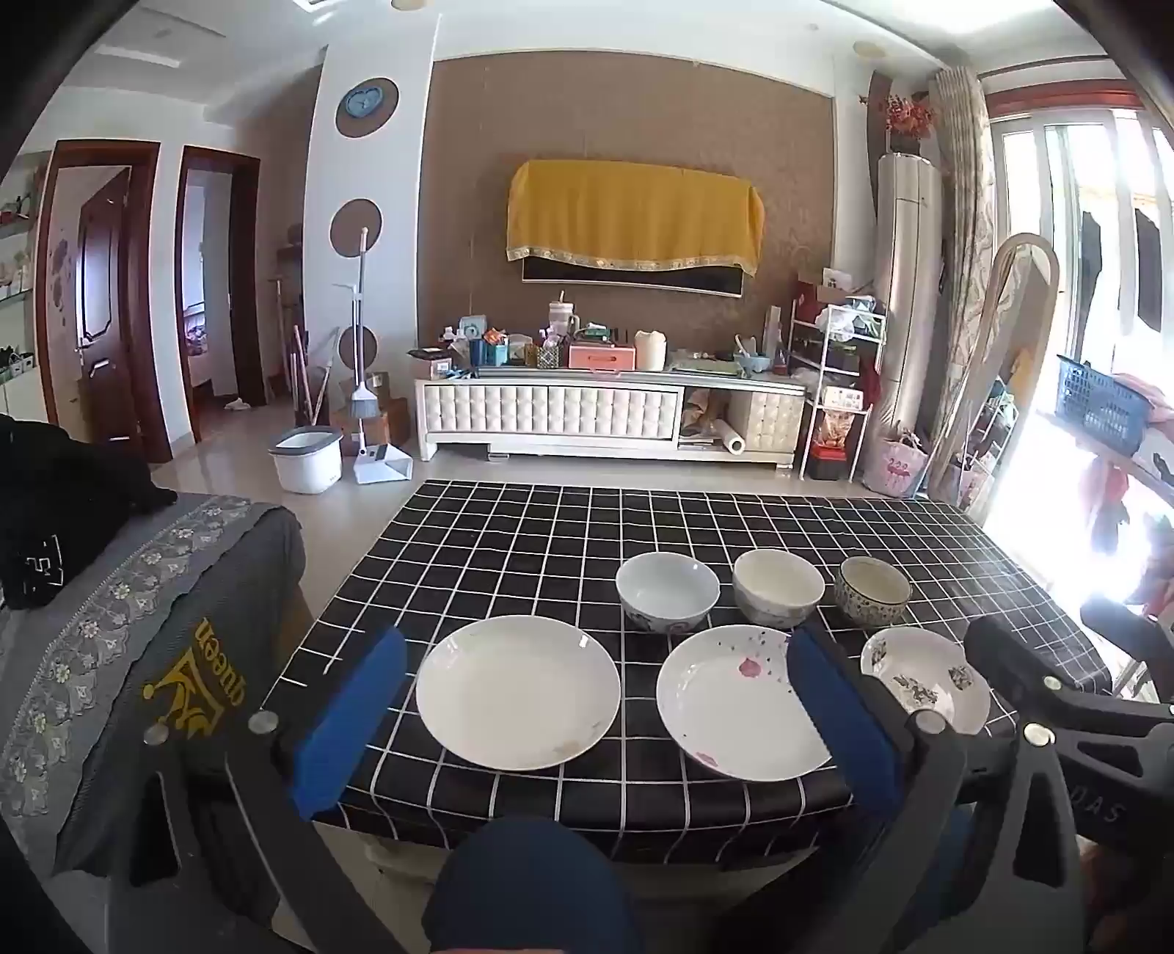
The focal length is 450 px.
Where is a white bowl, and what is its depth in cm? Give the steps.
Pixel: (666, 591)
Edge pixels: (618, 593), (720, 593)
Apparent span = 720 - 618 = 102 px
Physical span ~ 11.3 cm
Depth = focal length * physical span / apparent span = 450 * 11.3 / 102 = 49.9 cm
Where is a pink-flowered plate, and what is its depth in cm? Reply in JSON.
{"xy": [734, 705], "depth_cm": 38.0}
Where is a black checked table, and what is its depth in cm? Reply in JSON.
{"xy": [514, 529], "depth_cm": 66.7}
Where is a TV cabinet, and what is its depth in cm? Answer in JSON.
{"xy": [610, 419], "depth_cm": 191.8}
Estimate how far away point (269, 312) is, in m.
2.628
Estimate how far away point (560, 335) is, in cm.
179.6
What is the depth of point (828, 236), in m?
1.835
